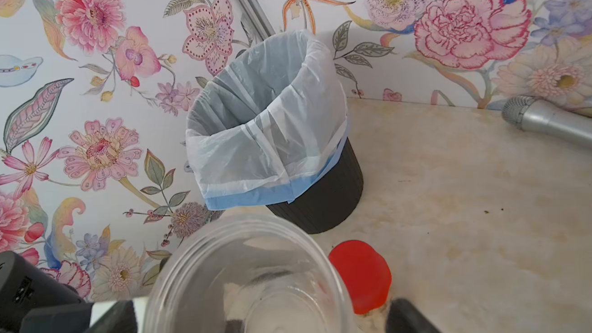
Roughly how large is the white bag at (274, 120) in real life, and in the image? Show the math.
True size ≈ 22.9 cm
Edge pixels: (187, 150), (345, 97)
Apparent size = √((345 - 187)² + (150 - 97)²) = 167 px
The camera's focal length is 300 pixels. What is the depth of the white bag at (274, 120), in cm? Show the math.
Depth = focal length · true size / apparent size = 300 · 22.9 / 167 = 41.1 cm
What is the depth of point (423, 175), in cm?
51.4
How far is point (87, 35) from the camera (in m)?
0.59
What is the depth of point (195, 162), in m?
0.42
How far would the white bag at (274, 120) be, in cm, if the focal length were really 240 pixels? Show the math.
Depth = focal length · true size / apparent size = 240 · 22.9 / 167 = 32.9 cm
